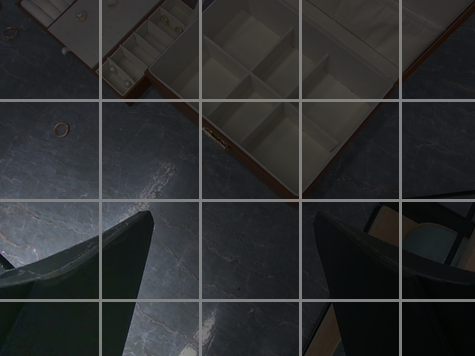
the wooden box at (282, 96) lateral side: Right.
